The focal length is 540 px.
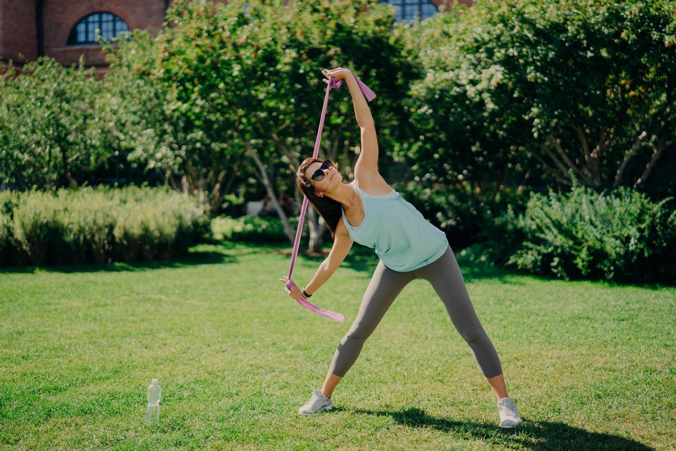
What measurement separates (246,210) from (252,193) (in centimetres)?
80

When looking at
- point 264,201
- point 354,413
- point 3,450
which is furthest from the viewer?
point 264,201

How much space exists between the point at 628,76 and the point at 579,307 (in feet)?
15.1

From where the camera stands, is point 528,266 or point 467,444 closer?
point 467,444

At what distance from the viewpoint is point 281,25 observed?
1185cm

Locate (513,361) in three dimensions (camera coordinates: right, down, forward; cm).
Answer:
(167, 129, 508)

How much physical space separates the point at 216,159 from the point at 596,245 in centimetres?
1185

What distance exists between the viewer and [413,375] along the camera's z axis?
15.5ft

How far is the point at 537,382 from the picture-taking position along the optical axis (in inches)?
177

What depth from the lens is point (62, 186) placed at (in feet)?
49.3

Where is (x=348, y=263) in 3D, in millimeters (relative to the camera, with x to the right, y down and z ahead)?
(233, 866, 12094)

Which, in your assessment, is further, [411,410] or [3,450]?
[411,410]

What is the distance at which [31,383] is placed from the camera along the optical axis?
176 inches

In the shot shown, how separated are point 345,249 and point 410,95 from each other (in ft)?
31.9

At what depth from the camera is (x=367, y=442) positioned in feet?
11.3

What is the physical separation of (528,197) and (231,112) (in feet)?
25.1

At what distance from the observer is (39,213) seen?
10.9 meters

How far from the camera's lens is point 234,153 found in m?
16.3

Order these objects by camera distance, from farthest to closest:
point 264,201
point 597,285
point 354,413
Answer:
1. point 264,201
2. point 597,285
3. point 354,413

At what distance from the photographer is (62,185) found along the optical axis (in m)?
15.2

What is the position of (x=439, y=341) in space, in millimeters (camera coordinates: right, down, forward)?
(1100, 1254, 5793)

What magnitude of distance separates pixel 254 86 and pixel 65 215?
490 cm

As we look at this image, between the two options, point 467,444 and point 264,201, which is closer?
point 467,444
